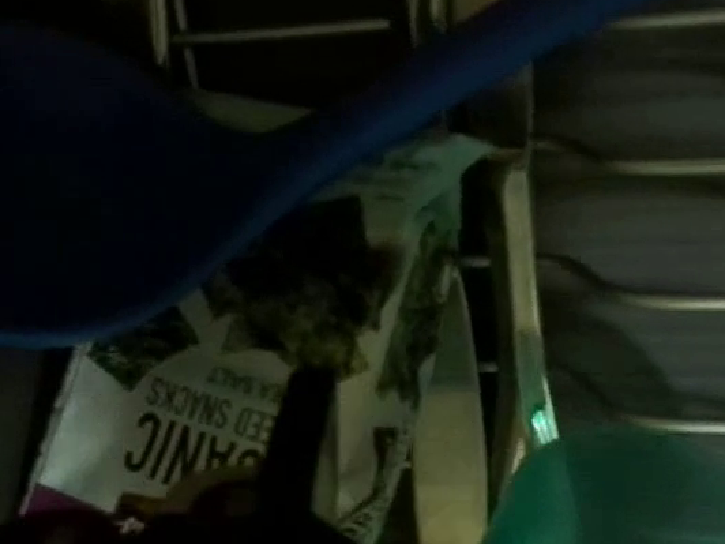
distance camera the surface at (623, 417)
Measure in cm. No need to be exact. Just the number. 29
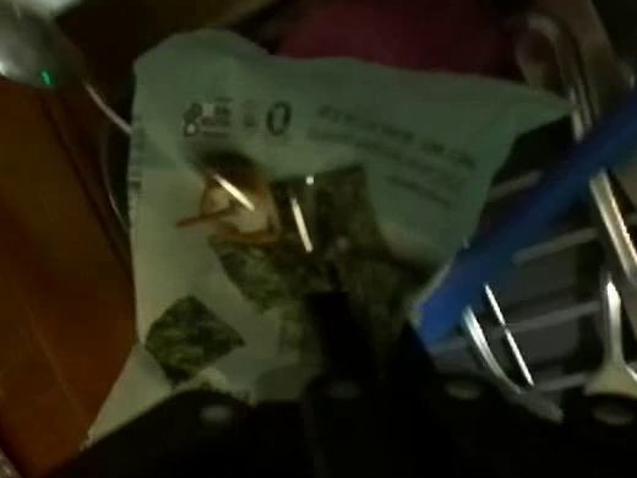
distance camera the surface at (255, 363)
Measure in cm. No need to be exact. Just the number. 17
